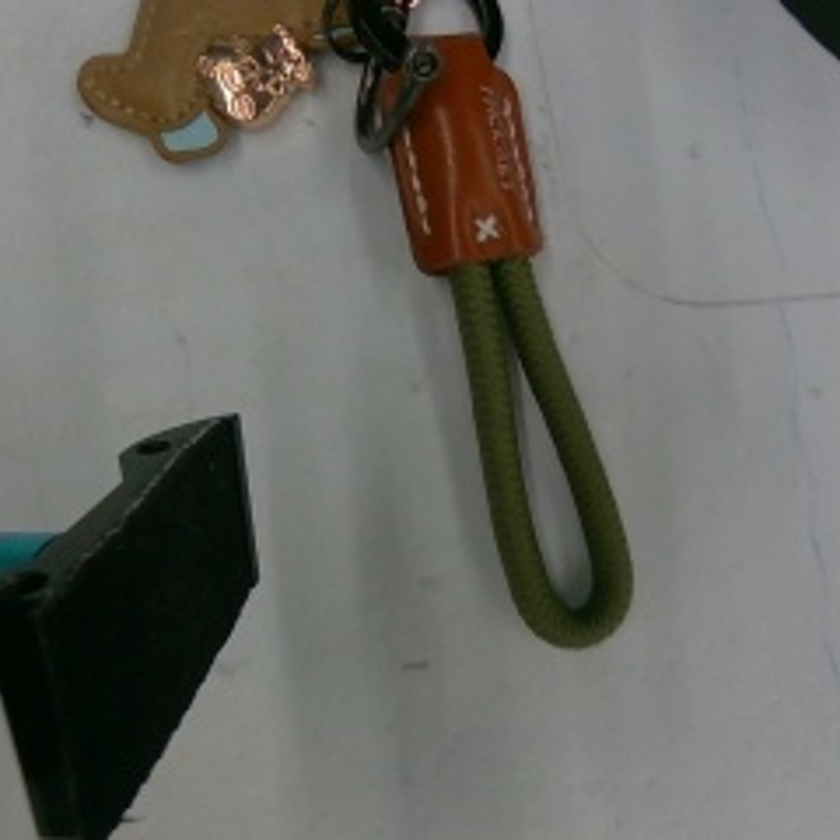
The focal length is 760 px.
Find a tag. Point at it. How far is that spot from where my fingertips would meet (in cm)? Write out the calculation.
Where the fingertips would meet: at (560, 463), depth ≈ 11.2 cm
Tag: at (460, 155), depth ≈ 12.3 cm
Ahead = object depth - fingertip depth = 12.3 - 11.2 = 1.1 cm
Right of the fingertips ≈ -1.5 cm
Down from the fingertips ≈ -4.9 cm
Total distance = sqrt(ahead^2 + right^2 + down^2) = sqrt(1.1^2 + (-1.5)^2 + (-4.9)^2) = 5.2 cm
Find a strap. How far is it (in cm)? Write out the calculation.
Position in the image: (498, 302)
Edges: (485, 262), (589, 644)
Size in the image = sqrt((589 - 485)^2 + (644 - 262)^2) = 396 px
Physical size ≈ 6.8 cm
Depth = focal length * physical size / size in the image = 760 * 6.8 / 396 = 13.1 cm
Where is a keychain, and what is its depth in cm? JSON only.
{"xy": [435, 99], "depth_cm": 12.3}
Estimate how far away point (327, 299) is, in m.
0.134
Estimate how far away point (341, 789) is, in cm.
13.1
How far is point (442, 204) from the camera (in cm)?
12.4
